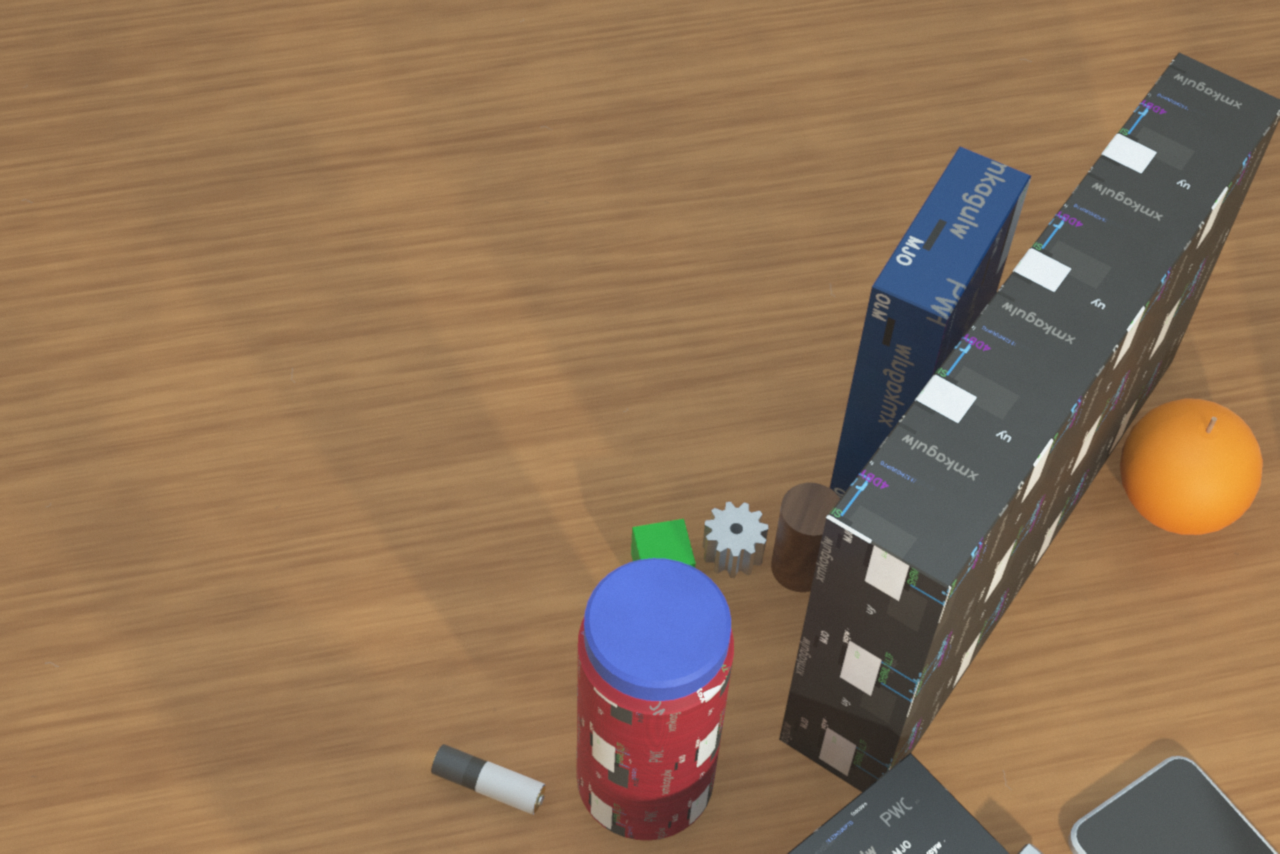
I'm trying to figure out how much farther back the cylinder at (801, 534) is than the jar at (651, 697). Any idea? about 147 millimetres
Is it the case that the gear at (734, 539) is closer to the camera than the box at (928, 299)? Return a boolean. false
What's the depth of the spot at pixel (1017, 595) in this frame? about 909 millimetres
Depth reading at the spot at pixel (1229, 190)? about 811 millimetres
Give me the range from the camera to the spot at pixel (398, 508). about 926 millimetres
